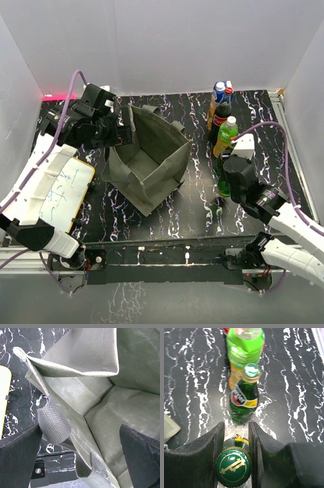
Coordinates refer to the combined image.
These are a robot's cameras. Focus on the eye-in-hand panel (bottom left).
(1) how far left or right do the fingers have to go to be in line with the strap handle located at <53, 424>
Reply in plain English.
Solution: To line the gripper up with the strap handle located at <53, 424>, it needs to move 22 mm to the left.
